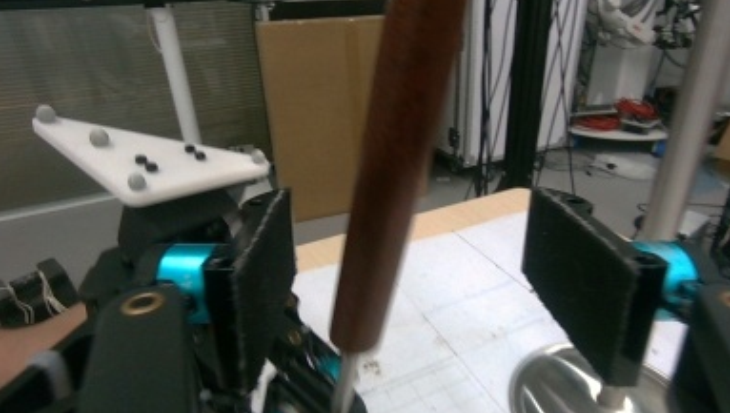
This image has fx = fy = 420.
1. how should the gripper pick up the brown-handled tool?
Close the two black pads evenly on the brown handle, and keep a firm grip so it doesn't twist or slip.
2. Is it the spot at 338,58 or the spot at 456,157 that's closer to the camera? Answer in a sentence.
Between the spot at 338,58 and the spot at 456,157, the lens is nearest to the spot at 338,58.
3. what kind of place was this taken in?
a cluttered robotics lab or workshop
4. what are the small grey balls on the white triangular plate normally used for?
They look like motion capture markers, used so cameras can track the plate's position and orientation.
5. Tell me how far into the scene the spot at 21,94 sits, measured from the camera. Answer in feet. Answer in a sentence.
The range from the camera to the spot at 21,94 is 6.7 ft.
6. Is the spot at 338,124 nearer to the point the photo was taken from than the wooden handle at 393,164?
nope
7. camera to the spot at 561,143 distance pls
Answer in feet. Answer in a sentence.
The camera sees the spot at 561,143 at a depth of 9.2 ft.
